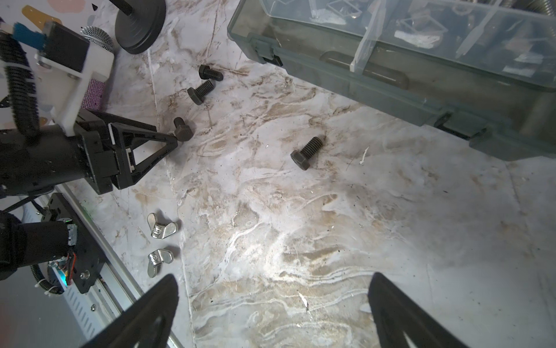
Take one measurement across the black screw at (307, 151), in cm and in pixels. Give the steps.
True size: about 3.6 cm
Edges: (296, 164), (320, 139)
Apparent size = sqrt((320 - 296)^2 + (164 - 139)^2) = 35 px
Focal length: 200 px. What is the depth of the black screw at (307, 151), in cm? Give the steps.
Distance from the camera = focal length * true size / apparent size = 200 * 3.6 / 35 = 20.6 cm
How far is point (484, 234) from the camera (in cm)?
16.2
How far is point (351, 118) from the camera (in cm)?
21.1
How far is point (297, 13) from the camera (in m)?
0.228
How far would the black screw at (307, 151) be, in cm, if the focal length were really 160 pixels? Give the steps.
Distance from the camera = focal length * true size / apparent size = 160 * 3.6 / 35 = 16.5 cm
